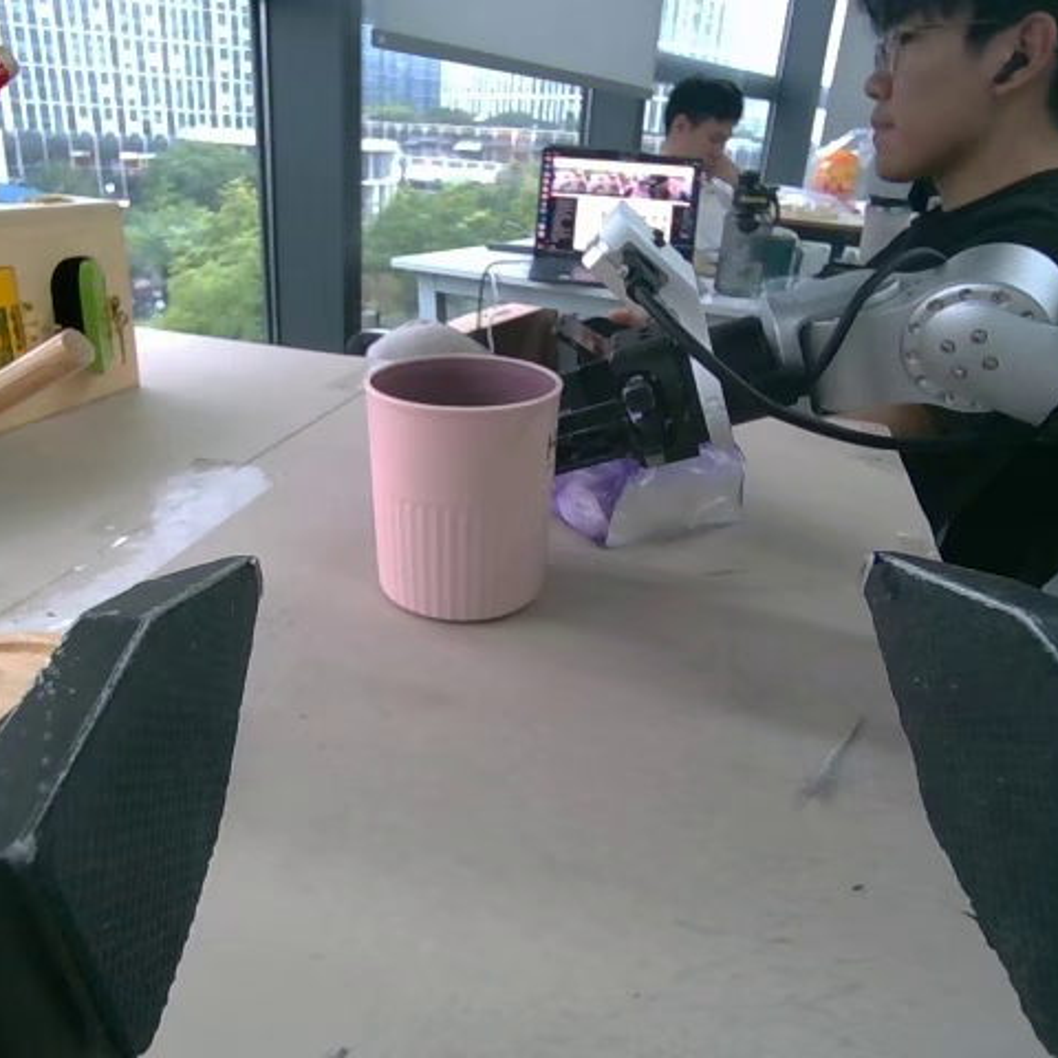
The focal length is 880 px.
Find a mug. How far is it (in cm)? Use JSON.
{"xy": [461, 488], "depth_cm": 33.4}
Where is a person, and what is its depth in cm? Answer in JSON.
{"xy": [984, 203], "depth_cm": 81.3}
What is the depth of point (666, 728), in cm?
30.0
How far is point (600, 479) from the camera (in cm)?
41.6
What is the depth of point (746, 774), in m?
0.280
